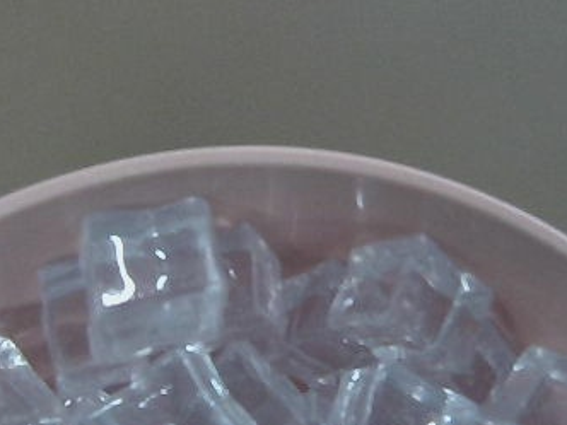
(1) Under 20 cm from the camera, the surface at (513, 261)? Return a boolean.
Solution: true
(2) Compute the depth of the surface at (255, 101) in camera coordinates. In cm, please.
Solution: 23.9
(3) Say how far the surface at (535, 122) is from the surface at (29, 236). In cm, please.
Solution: 16.4
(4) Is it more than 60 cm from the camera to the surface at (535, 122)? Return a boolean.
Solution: false
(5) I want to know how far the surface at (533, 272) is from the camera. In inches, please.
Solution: 5.8
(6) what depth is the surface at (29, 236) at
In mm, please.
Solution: 141
